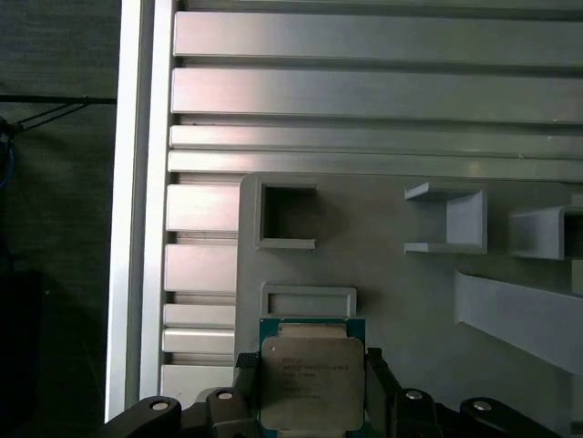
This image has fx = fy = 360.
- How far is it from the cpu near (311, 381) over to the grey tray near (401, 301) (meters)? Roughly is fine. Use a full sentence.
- The grey tray near (401, 301) lies at a distance from the cpu near (311, 381) of about 0.11 m.
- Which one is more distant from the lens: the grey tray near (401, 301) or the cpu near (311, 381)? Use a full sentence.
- Comparing how far the grey tray near (401, 301) and the cpu near (311, 381) are from the camera, the farther is the grey tray.
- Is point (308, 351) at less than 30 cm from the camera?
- Yes.
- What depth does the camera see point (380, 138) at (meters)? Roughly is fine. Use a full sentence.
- The distance between the lens and point (380, 138) is 0.24 m.
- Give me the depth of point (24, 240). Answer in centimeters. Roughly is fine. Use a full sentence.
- Point (24, 240) sits 111 cm from the camera.
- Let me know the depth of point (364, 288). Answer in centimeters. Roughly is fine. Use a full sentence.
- Point (364, 288) sits 23 cm from the camera.
